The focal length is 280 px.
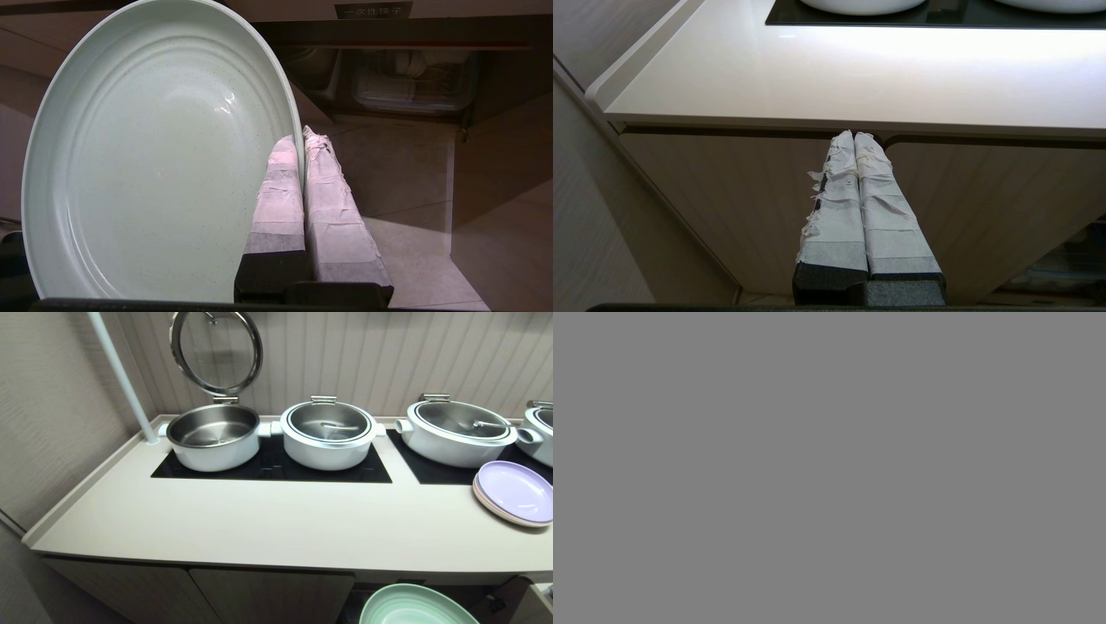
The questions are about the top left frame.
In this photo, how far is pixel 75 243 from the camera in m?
0.18

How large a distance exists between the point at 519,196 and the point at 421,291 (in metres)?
0.59

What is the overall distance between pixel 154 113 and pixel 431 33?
553mm

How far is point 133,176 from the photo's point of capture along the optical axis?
0.601ft

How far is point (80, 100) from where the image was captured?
19.2 centimetres

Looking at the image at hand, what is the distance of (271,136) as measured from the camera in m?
0.15

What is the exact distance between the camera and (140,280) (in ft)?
0.56

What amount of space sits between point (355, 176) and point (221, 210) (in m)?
0.96

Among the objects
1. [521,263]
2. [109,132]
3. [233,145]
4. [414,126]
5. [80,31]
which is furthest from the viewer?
[414,126]

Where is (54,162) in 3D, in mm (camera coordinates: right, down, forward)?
(-153, 3, 190)

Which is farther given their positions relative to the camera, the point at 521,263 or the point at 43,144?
the point at 521,263

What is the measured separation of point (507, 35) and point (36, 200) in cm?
68.1

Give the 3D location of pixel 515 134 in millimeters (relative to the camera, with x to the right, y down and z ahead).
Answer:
(449, -44, 517)

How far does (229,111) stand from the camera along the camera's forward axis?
166 mm

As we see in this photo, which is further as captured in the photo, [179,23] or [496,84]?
[496,84]

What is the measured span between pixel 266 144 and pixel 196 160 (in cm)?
4.8

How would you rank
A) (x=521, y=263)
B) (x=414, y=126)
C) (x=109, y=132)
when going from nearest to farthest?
1. (x=109, y=132)
2. (x=521, y=263)
3. (x=414, y=126)

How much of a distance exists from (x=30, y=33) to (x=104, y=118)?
41.7 centimetres

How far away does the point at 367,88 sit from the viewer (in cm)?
76.6

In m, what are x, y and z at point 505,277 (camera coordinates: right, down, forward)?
(0.451, 0.236, 0.543)

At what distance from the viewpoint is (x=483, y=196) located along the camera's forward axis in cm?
65.8

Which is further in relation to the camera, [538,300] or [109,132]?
[538,300]

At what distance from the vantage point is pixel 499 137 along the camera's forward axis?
1.918 feet
